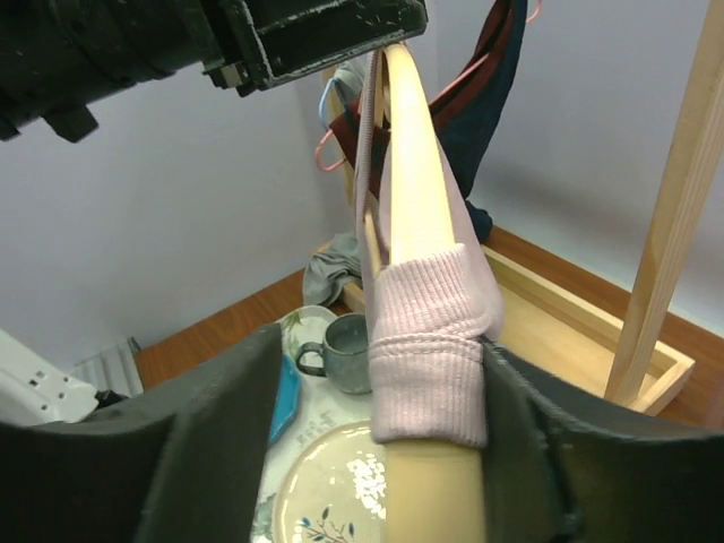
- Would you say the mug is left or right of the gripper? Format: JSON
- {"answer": "left"}
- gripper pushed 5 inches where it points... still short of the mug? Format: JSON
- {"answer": true}
